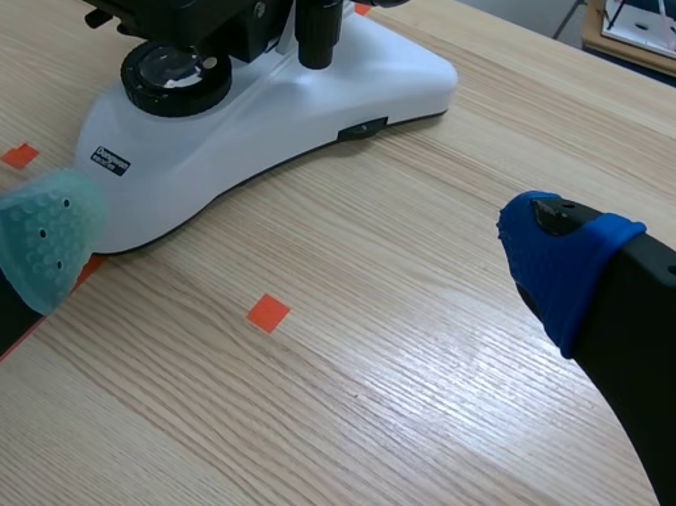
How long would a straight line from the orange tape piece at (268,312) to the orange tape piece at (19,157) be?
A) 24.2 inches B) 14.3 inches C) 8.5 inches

C

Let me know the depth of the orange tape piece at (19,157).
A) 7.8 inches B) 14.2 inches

B

